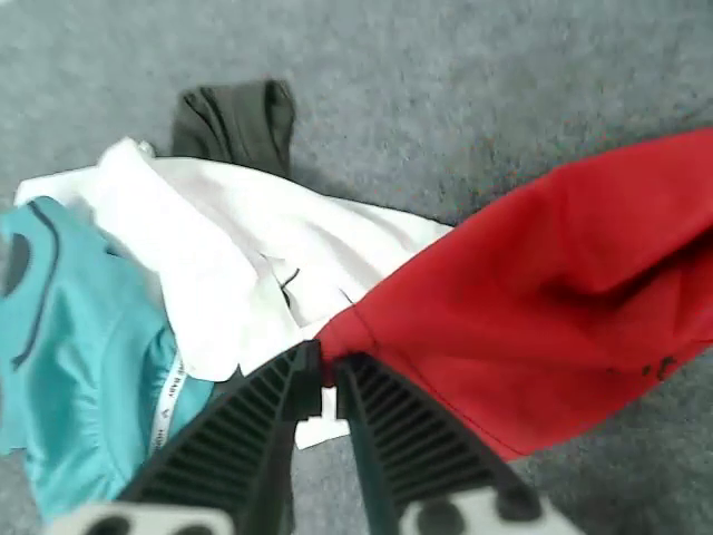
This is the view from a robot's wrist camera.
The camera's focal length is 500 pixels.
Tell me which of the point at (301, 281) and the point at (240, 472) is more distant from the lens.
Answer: the point at (301, 281)
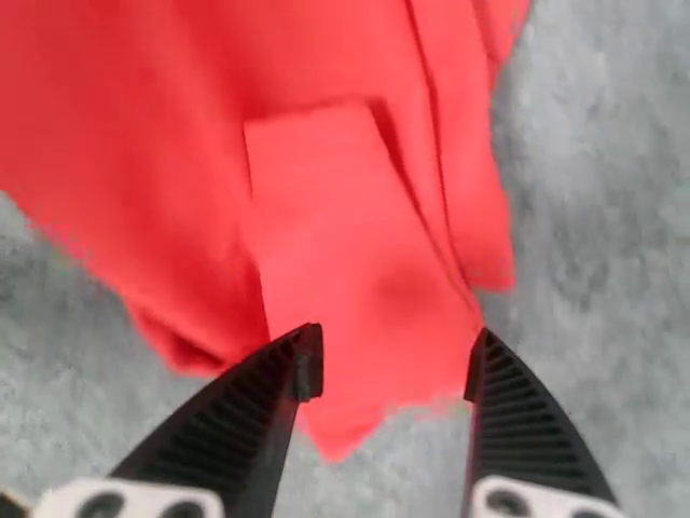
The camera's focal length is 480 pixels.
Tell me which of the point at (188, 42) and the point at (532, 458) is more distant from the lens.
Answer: the point at (188, 42)
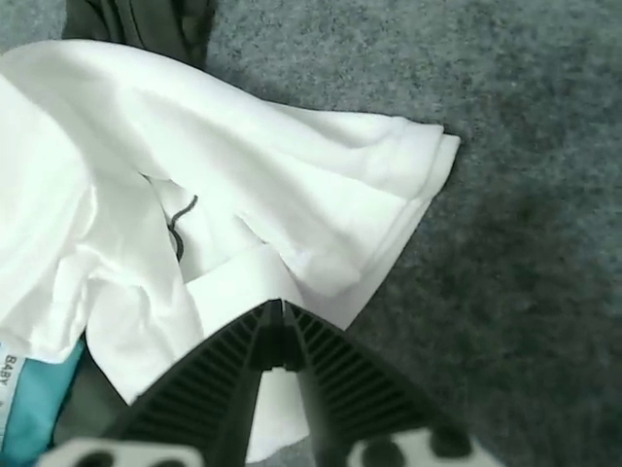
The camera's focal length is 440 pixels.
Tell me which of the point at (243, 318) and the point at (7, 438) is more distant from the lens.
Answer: the point at (7, 438)
